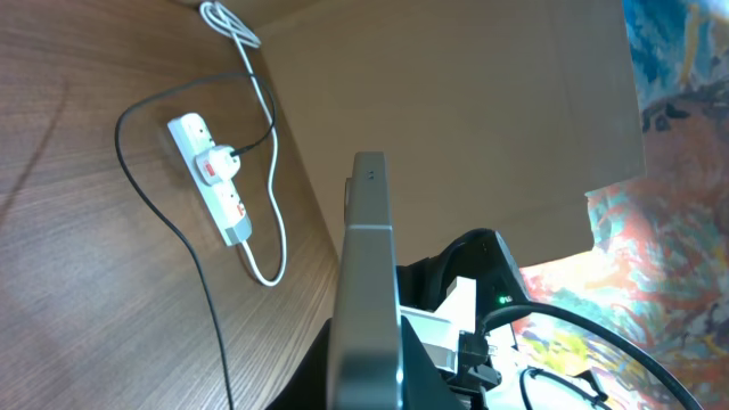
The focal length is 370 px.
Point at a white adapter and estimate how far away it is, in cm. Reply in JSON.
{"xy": [213, 166], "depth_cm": 51.2}
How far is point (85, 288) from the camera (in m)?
0.35
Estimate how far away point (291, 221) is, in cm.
80.5
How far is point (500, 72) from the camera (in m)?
0.82
